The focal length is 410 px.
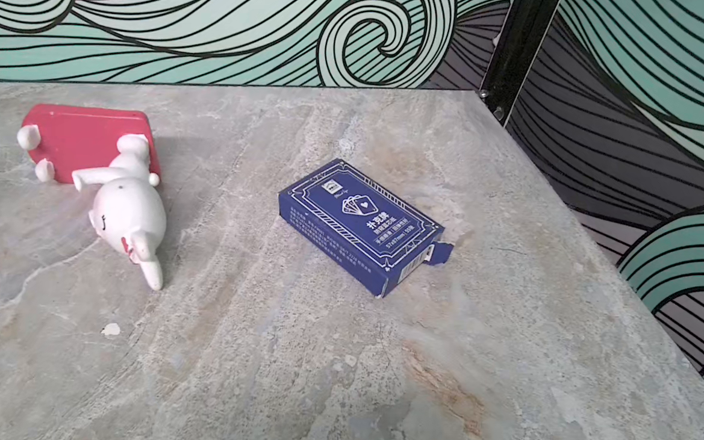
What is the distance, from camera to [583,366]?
0.24m

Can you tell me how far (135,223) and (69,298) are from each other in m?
0.05

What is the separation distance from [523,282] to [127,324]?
242mm

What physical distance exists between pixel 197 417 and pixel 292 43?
0.36 metres

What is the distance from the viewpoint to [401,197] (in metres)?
0.32

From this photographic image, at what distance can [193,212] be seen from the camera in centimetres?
26.4

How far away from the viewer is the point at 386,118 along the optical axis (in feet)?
1.31

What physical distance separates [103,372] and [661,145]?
16.11 inches

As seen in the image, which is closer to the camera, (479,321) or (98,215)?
(98,215)

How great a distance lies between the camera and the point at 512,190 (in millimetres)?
348

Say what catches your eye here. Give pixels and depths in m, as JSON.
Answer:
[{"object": "navy card packet", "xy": [361, 223], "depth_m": 0.261}]

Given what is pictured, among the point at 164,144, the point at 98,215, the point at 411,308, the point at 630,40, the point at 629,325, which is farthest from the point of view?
the point at 630,40

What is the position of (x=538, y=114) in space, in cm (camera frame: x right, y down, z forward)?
(19.7, -10.2, 46.9)

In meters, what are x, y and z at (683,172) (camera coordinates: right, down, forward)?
(0.243, -0.030, 0.328)

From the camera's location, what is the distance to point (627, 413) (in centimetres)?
22.0

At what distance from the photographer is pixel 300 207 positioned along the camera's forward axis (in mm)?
263

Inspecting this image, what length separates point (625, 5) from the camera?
0.38 meters

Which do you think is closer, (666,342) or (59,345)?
(59,345)
